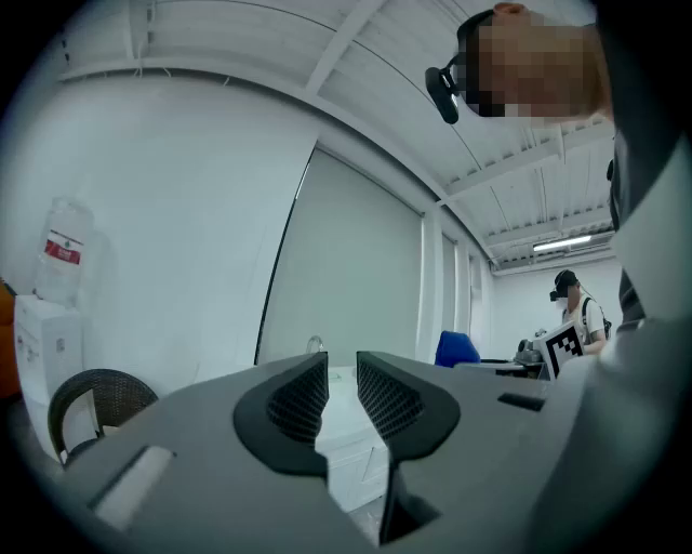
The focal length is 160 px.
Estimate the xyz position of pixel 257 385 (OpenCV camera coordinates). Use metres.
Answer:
(-0.040, 0.052, 0.061)

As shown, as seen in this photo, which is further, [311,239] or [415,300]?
[415,300]

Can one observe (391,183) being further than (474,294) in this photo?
No

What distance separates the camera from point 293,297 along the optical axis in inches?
40.57

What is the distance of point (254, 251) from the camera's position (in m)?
0.792

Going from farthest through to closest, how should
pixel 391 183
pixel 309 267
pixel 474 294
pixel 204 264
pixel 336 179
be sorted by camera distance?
1. pixel 474 294
2. pixel 391 183
3. pixel 336 179
4. pixel 309 267
5. pixel 204 264

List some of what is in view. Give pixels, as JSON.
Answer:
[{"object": "cabinet", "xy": [351, 456]}]

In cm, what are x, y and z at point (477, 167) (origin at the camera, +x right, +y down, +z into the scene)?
(153.9, -124.4, 138.3)

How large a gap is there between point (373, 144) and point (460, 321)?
2.697m

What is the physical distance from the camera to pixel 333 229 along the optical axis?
1.272 m

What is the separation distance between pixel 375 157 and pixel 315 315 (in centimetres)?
155.3

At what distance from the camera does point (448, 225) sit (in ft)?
7.396

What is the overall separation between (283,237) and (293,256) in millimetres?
149

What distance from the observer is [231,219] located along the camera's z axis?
2.449 feet

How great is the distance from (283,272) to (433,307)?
60.59 inches

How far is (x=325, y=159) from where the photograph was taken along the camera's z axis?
52.59 inches

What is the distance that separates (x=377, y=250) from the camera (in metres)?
1.498

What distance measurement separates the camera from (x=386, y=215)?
1.645 m
